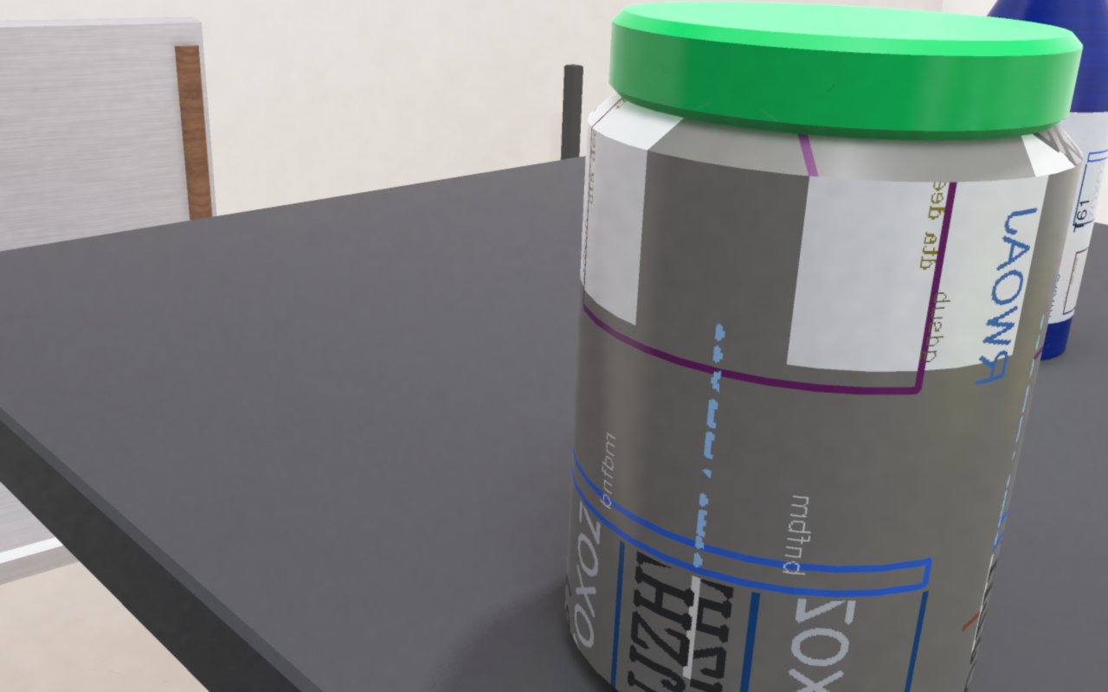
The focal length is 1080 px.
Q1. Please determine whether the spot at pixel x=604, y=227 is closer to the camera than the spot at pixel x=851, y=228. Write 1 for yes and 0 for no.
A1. 0

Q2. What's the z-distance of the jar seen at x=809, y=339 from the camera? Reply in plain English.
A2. From the lens, the jar seen at x=809, y=339 is about 172 mm away.

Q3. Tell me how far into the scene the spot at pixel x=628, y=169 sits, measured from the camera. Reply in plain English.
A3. The depth of the spot at pixel x=628, y=169 is 182 mm.

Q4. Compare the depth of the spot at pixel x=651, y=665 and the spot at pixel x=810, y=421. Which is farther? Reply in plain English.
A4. Of the spot at pixel x=651, y=665 and the spot at pixel x=810, y=421, the more remote from the camera is the spot at pixel x=651, y=665.

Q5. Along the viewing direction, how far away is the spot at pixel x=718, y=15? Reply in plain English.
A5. The estimated depth of the spot at pixel x=718, y=15 from the camera is 191 mm.

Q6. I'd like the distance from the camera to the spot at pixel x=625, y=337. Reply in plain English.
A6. The depth of the spot at pixel x=625, y=337 is 192 mm.

